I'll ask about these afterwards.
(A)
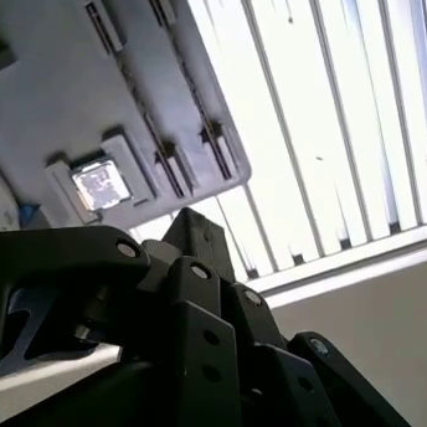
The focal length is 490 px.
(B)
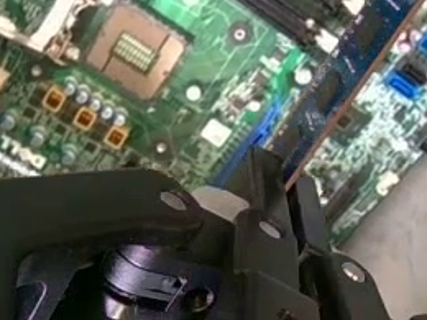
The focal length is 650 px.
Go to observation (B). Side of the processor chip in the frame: left.
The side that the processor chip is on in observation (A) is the left.
